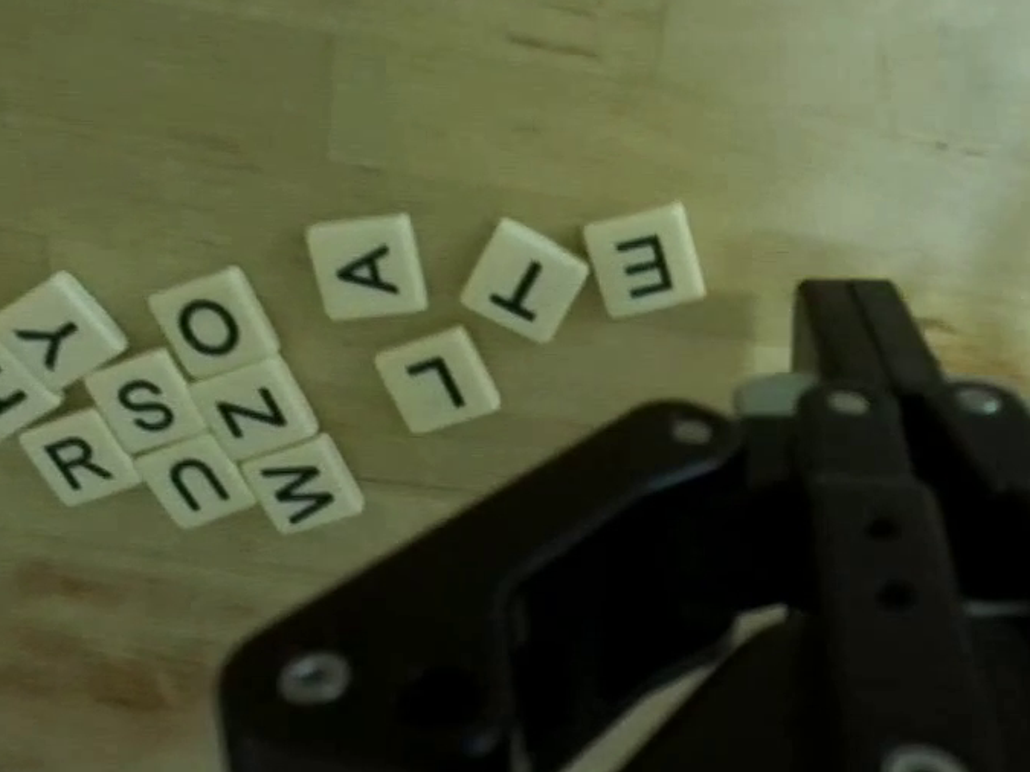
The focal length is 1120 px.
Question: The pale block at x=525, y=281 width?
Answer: 1.9 cm.

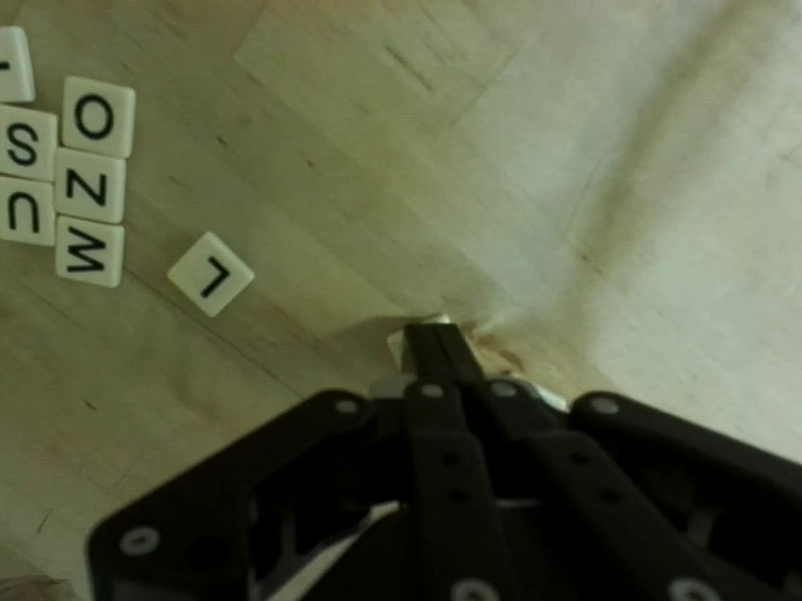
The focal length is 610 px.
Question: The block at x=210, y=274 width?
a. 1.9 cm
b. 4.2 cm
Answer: a

